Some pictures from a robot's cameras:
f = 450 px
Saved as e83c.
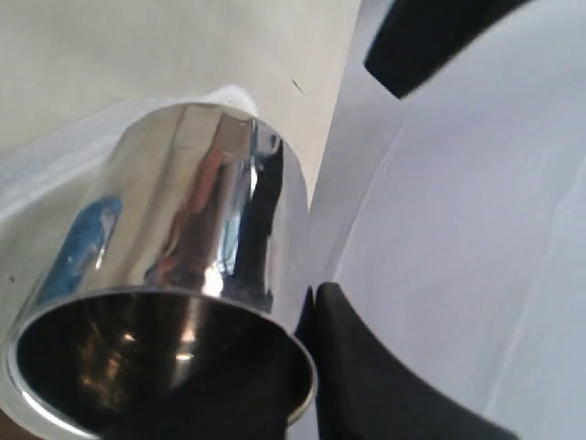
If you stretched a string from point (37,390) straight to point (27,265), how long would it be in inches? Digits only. 6.0
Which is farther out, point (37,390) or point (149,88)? point (149,88)
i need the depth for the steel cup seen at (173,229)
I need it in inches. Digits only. 3.6
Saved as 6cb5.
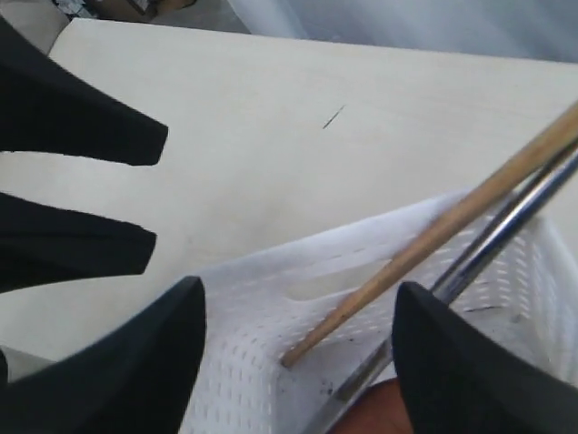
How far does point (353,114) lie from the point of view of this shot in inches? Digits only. 12.2
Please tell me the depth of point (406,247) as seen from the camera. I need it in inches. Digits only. 6.1
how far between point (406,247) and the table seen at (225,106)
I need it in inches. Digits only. 10.6
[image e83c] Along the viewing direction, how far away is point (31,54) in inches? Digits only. 9.5
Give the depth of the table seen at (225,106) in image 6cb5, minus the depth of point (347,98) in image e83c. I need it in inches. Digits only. -15.6
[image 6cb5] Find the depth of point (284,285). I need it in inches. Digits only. 6.8
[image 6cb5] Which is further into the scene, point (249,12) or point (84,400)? point (249,12)
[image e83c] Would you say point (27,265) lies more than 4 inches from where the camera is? Yes.
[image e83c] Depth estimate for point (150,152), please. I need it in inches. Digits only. 4.4
